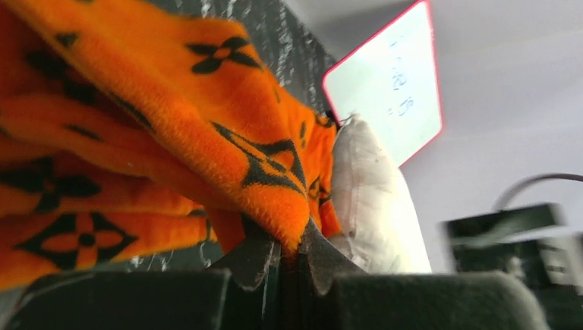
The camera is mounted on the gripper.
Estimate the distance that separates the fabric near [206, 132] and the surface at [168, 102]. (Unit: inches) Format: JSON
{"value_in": 0.7}
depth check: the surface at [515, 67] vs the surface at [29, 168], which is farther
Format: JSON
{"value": "surface at [515, 67]"}
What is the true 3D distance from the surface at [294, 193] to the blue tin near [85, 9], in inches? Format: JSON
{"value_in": null}
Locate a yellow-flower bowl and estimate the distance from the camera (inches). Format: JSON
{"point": null, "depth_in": null}
